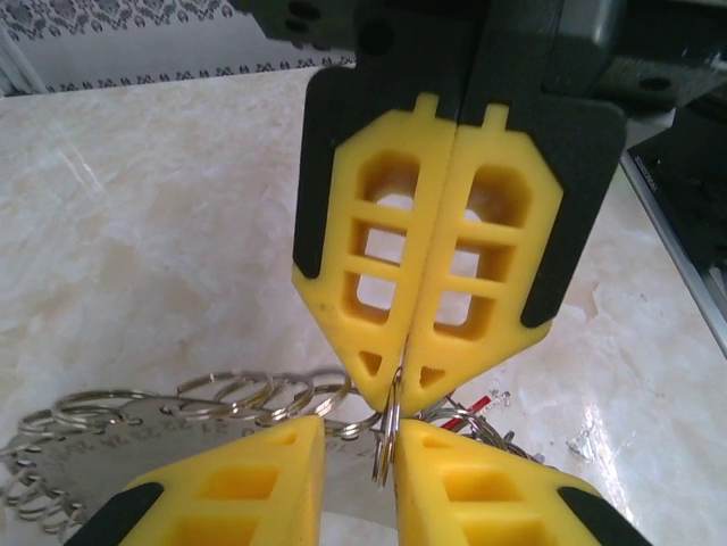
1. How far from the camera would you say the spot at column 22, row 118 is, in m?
0.549 m
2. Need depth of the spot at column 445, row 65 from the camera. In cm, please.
7.3 cm
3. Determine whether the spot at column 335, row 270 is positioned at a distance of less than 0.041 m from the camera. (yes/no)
no
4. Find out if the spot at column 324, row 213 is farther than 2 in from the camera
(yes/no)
yes
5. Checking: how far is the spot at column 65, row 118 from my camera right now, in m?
0.538 m
